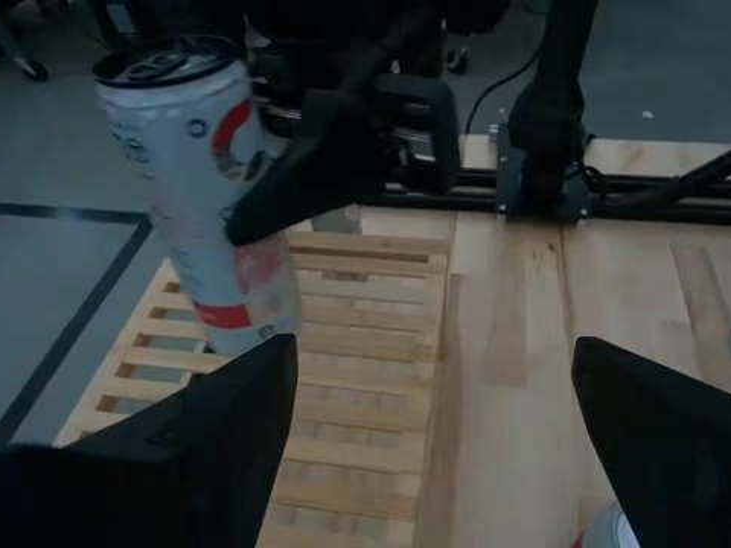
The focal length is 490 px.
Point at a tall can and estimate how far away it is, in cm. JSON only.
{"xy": [174, 82], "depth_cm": 17.1}
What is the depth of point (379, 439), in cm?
32.4
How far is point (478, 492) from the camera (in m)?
0.46
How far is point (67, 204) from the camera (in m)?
2.20
